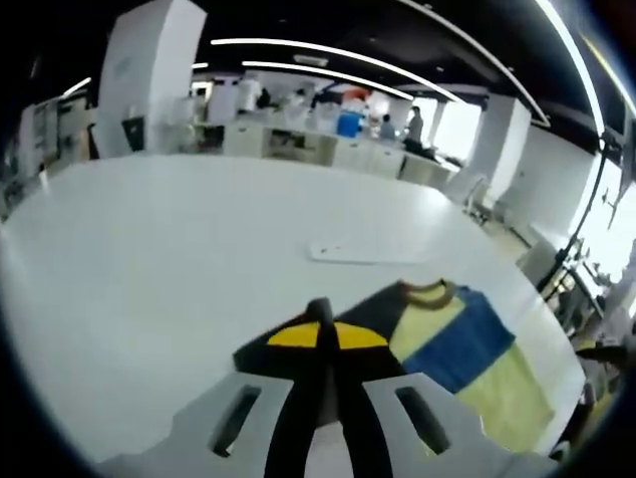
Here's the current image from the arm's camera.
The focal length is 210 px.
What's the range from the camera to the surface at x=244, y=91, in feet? approximately 10.4 feet
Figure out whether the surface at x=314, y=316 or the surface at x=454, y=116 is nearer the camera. the surface at x=314, y=316
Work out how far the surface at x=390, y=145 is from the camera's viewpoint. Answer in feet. approximately 7.5 feet
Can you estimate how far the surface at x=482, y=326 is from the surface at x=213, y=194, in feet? approximately 2.3 feet
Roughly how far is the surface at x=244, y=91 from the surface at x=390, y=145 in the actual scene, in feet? approximately 9.7 feet
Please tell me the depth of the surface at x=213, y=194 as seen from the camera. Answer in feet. approximately 1.7 feet
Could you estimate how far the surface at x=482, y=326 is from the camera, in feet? approximately 0.9 feet
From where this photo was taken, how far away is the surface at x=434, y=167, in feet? approximately 8.5 feet
